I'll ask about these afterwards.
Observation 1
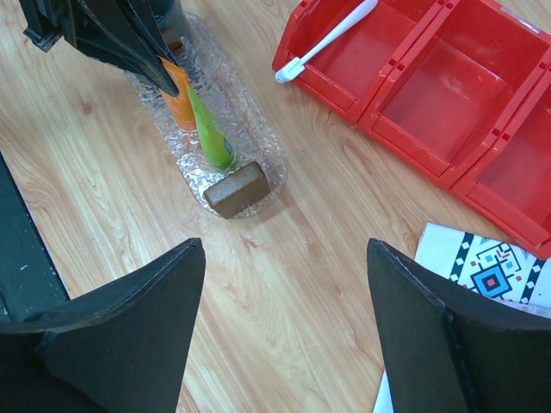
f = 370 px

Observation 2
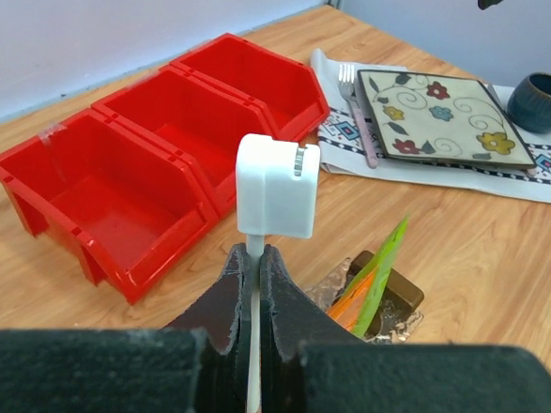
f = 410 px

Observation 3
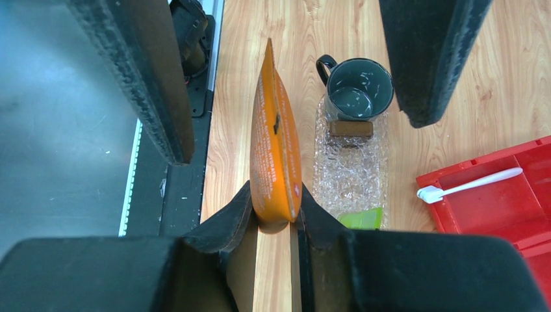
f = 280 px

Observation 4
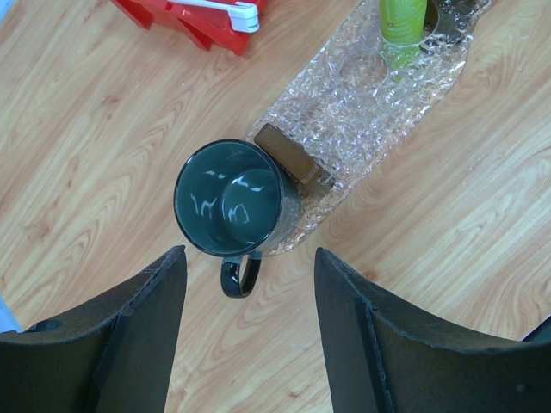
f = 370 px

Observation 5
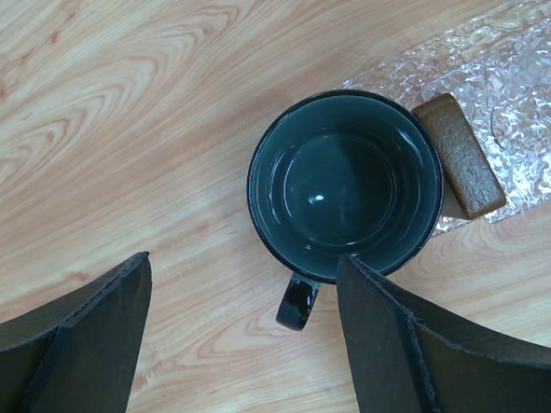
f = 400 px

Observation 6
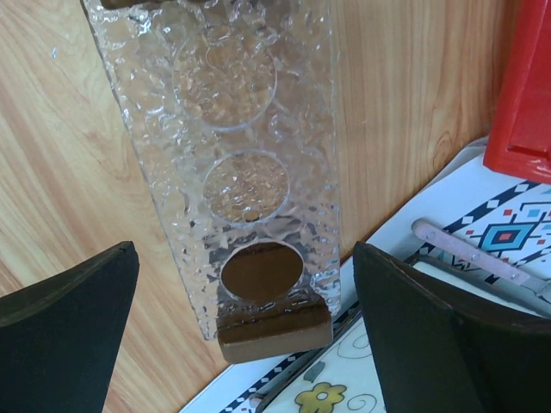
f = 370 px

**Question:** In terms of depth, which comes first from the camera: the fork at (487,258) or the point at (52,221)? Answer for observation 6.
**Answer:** That's the point at (52,221).

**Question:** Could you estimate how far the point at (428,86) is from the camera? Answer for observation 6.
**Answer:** Close to 21.3 centimetres.

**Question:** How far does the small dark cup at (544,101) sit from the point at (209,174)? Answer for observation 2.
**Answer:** That's roughly 49.3 centimetres.

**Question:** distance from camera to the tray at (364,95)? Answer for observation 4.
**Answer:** About 28.0 centimetres from the camera.

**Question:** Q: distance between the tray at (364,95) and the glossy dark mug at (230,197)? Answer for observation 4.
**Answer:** They're about 15.6 centimetres apart.

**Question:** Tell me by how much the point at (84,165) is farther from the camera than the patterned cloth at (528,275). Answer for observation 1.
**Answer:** Depth difference is 6.3 centimetres.

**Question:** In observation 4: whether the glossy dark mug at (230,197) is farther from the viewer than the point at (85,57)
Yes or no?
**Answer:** No.

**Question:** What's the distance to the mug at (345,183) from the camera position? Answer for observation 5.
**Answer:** Around 27.2 centimetres.

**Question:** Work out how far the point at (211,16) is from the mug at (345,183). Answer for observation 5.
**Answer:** Close to 15.4 centimetres.

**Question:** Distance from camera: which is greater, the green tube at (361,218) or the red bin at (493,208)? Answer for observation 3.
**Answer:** The farther one is the red bin.

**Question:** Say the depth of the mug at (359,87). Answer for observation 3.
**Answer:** It's about 45.5 centimetres away.

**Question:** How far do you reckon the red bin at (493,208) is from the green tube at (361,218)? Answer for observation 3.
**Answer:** I'd say 26.3 centimetres.

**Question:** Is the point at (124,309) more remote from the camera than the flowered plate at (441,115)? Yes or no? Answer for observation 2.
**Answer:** No.

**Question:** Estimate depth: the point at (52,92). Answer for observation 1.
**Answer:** About 46.7 centimetres from the camera.

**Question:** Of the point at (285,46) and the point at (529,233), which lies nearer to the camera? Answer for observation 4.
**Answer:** the point at (529,233)

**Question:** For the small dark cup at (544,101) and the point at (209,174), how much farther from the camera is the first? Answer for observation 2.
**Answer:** Depth difference is 10.9 centimetres.

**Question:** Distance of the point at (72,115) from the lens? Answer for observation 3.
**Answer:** The point at (72,115) sits about 49.9 centimetres away.

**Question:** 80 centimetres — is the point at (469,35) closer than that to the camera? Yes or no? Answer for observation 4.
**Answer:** Yes.

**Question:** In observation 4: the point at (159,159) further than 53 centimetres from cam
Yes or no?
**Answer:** No.

